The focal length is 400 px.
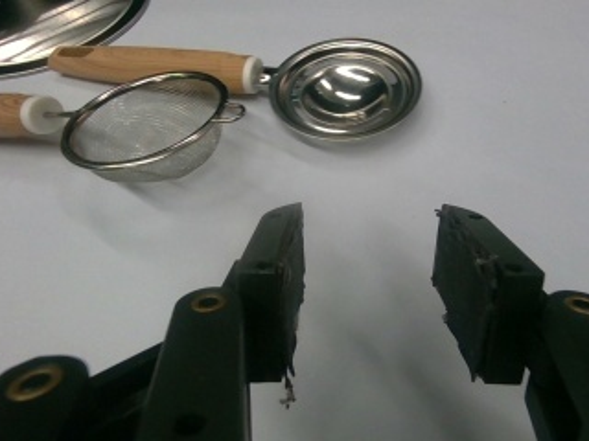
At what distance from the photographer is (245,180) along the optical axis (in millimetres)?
182

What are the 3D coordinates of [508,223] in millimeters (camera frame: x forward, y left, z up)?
(156, -88, -1)

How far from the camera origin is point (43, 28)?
26.4 centimetres

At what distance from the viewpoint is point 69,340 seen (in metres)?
0.15

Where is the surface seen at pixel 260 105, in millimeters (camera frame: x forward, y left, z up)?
(209, 17, 59)

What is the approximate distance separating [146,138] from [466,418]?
0.17m

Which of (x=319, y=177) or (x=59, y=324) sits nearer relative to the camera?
(x=59, y=324)

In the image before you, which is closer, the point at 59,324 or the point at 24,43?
the point at 59,324

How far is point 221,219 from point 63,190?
0.08 meters

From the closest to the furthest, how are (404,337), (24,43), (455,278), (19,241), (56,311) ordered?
1. (455,278)
2. (404,337)
3. (56,311)
4. (19,241)
5. (24,43)

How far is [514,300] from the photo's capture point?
68 millimetres

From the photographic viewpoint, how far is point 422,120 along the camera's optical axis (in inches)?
7.59

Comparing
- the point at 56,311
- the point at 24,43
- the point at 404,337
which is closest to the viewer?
the point at 404,337

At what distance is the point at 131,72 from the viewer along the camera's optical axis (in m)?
0.21

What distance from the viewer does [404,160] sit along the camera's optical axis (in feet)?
0.59

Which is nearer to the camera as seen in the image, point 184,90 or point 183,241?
point 183,241

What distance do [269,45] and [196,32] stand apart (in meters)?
0.05

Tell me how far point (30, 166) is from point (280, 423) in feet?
0.55

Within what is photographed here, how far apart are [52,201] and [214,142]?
0.08m

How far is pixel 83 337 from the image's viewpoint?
0.15 metres

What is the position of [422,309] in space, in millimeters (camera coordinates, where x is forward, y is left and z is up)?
(141, -46, -32)

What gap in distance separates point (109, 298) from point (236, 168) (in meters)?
0.07

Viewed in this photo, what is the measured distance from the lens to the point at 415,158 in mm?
179
